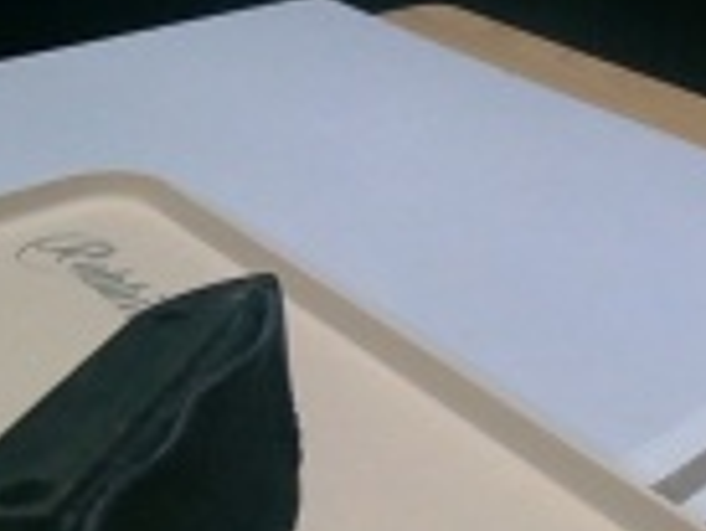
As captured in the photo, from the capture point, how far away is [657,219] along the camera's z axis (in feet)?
1.603

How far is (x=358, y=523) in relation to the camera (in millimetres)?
331

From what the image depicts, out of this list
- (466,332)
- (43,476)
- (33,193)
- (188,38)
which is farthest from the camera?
(188,38)

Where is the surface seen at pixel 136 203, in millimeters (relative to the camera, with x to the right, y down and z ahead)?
(-90, -27, 524)

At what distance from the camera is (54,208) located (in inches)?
20.52

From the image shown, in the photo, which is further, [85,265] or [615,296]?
[85,265]

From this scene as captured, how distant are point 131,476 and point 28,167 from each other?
517mm

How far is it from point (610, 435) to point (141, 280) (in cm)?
19.9

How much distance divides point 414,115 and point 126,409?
0.537 metres

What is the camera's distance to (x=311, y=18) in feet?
2.475

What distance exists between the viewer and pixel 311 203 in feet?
1.708

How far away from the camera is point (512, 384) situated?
389 millimetres

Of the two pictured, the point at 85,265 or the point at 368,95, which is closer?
the point at 85,265

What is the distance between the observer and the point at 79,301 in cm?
45.4

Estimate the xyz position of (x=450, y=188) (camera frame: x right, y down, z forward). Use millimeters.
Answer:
(47, -36, 528)

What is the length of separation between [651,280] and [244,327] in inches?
14.80

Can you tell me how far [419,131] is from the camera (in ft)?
1.923

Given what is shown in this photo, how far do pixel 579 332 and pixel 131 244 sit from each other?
190 mm

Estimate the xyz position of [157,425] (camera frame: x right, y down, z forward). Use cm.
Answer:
(-1.2, 1.0, 7.6)

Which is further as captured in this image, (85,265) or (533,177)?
(533,177)

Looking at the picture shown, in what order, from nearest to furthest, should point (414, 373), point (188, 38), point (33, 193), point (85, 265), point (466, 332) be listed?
point (414, 373)
point (466, 332)
point (85, 265)
point (33, 193)
point (188, 38)

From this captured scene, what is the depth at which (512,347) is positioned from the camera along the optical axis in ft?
1.339

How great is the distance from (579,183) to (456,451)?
0.684ft
